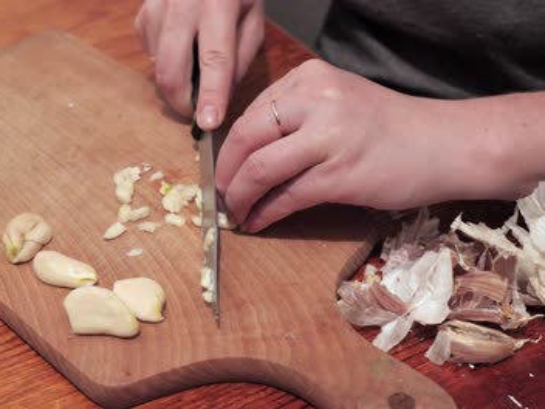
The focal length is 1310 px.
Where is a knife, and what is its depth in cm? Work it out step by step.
Pixel: (206, 191)
Edge pixels: (194, 42), (219, 324)
Span in pixels = sqrt((219 - 194)**2 + (324 - 42)**2) = 283 px
Physical span ~ 13.5 cm
Depth = focal length * physical span / span in pixels = 1310 * 13.5 / 283 = 62.5 cm
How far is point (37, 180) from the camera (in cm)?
64.3
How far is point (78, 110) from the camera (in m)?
0.690
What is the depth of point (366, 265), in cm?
61.5
